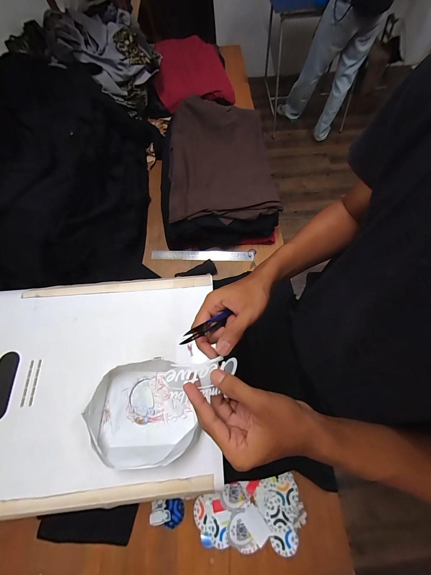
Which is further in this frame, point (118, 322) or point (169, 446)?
point (118, 322)

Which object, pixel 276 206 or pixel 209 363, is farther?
pixel 276 206

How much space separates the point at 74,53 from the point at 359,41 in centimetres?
164.9

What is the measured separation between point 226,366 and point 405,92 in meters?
0.375

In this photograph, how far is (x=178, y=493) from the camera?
47.7 cm

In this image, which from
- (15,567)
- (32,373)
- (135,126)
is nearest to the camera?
(32,373)

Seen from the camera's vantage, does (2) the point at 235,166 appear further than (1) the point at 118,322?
Yes

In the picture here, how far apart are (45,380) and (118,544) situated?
1.224 feet

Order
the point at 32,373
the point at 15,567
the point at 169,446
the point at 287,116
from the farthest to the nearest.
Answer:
the point at 287,116 → the point at 15,567 → the point at 32,373 → the point at 169,446

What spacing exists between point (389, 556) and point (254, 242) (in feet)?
4.927

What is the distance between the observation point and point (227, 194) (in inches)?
29.39

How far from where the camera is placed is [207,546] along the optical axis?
578mm

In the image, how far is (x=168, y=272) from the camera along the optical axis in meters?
0.784

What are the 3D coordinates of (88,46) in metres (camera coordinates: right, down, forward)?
(-0.470, -0.897, 0.837)

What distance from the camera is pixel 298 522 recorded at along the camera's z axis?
0.572 meters

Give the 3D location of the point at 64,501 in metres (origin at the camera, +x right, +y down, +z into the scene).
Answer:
(-0.250, 0.351, 0.488)

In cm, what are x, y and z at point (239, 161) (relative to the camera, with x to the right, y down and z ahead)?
(8.6, -44.5, 79.6)

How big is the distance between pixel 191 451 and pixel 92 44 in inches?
53.06

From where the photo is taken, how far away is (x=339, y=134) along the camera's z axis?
6.442 ft

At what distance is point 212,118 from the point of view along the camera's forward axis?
2.686 ft

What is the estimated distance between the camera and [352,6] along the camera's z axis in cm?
108.9

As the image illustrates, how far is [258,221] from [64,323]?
54.2cm

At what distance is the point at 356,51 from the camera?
4.373ft
